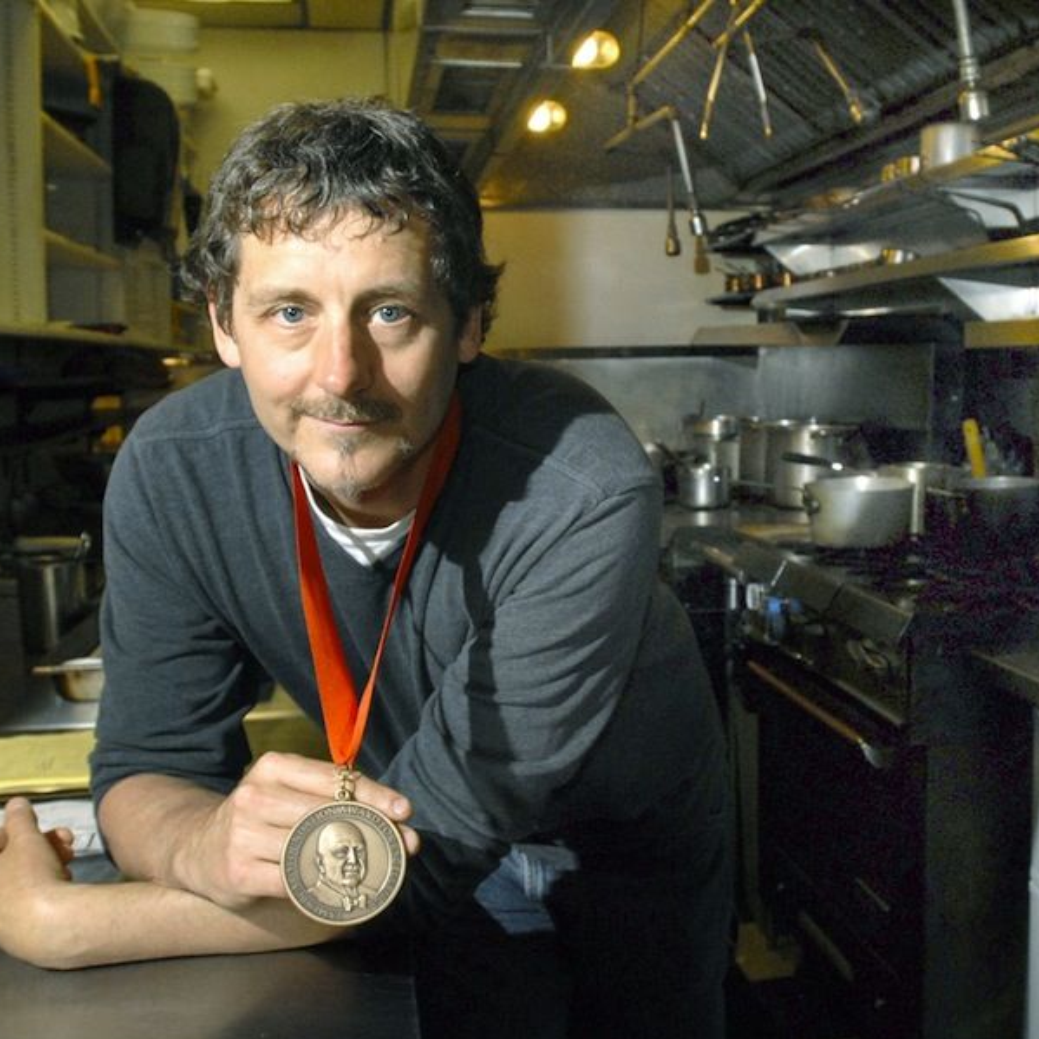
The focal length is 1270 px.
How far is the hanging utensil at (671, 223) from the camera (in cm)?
443.0
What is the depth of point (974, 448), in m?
3.373
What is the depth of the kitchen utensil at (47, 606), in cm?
255.9
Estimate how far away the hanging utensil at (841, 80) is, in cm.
306.4
